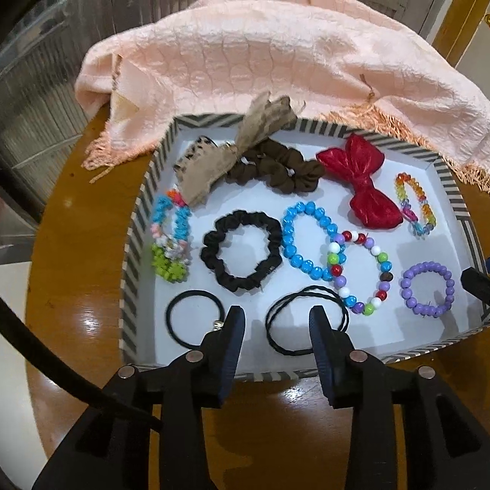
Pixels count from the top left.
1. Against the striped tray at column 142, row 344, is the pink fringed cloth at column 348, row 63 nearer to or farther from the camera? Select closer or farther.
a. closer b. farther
b
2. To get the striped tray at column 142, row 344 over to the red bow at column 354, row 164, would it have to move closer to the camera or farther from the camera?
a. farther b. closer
a
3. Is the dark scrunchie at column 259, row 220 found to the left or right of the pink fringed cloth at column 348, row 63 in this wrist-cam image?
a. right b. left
b
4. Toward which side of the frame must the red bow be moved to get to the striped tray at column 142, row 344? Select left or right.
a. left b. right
a
